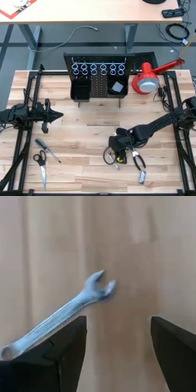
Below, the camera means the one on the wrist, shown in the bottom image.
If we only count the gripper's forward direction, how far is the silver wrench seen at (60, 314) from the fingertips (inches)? 1.3in
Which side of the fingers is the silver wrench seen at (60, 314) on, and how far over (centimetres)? left: 4.5cm
